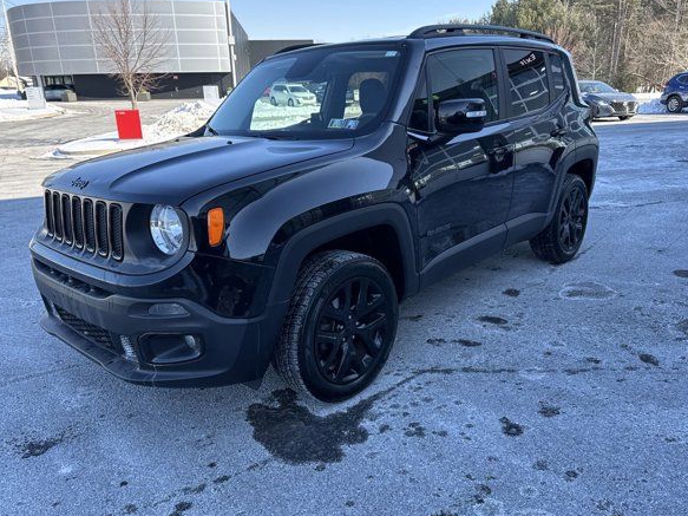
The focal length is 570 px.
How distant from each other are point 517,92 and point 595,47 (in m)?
51.8

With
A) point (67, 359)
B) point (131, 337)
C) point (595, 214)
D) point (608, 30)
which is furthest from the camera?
point (608, 30)

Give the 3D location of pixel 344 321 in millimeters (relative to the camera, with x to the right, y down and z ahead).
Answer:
(1, 330, 2936)

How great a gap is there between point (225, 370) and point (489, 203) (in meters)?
2.19

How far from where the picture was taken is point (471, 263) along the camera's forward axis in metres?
3.88

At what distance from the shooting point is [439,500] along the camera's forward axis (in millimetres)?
2296

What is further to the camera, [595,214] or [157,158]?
[595,214]

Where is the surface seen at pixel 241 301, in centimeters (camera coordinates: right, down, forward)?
(-45, 19, 248)

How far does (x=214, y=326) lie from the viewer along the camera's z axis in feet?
8.01

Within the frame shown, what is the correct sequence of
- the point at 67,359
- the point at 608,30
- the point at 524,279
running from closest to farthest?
the point at 67,359
the point at 524,279
the point at 608,30

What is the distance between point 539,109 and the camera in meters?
4.42

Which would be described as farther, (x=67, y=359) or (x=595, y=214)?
(x=595, y=214)

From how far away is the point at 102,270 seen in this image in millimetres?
2580

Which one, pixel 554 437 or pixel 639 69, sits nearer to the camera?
pixel 554 437

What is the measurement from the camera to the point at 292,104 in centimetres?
374

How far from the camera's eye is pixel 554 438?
2.66m

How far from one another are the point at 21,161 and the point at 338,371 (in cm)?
1485

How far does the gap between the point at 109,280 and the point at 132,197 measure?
0.38m

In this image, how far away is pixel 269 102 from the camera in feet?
13.0

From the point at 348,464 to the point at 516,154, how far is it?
8.41 feet

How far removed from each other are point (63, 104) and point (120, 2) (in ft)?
92.6

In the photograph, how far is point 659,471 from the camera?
2.40m

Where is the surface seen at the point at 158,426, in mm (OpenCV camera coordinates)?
(-947, 864, 2904)
